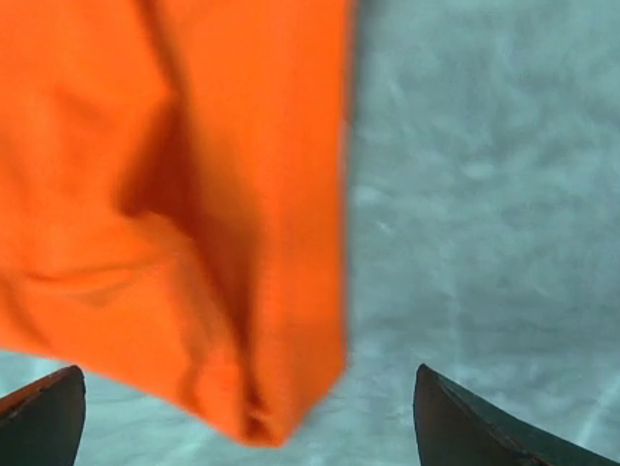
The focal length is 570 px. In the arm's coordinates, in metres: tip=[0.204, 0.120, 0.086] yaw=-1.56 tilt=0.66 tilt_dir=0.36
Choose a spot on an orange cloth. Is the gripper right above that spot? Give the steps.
Orange cloth: at (74, 163)
Going straight down, the gripper lands at: (300, 319)
Error right in the image ≈ -0.086 m
Error up in the image ≈ 0.056 m
Image right, in the arm's axes = (cos(yaw), sin(yaw)) = (cos(-1.56), sin(-1.56)) = (0.011, -1.000)
Image up, in the arm's axes = (-sin(yaw), cos(yaw)) = (1.000, 0.011)
Move = error right × image right + error up × image up = -0.086 × (0.011, -1.000) + 0.056 × (1.000, 0.011) = (0.055, 0.087) m
Goal = tip + move = (0.204, 0.120) + (0.055, 0.087) = (0.259, 0.207) m
Distance to move = √(0.055² + 0.087²) = 0.103 m
Lined up (within 0.02 m)? 0.103 ≥ 0.02, so no
